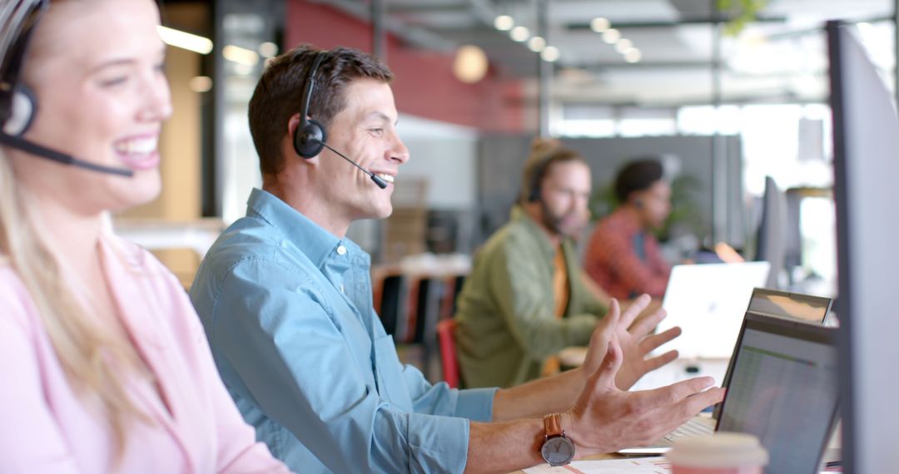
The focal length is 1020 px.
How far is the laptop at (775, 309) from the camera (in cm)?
164.4
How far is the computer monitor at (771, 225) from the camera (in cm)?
329.1
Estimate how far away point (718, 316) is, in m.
2.648
